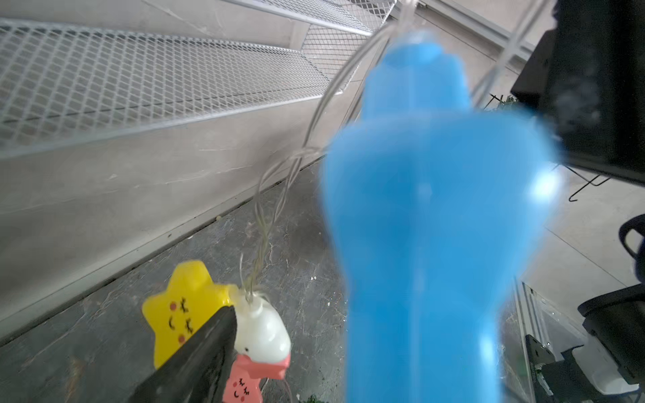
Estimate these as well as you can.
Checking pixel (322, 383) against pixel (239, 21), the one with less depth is pixel (239, 21).
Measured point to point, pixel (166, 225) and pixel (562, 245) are 1.014 meters apart.
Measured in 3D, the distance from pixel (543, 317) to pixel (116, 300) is 1.024 meters.
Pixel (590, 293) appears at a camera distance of 0.665 meters.
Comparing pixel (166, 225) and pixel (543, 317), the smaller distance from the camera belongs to pixel (166, 225).
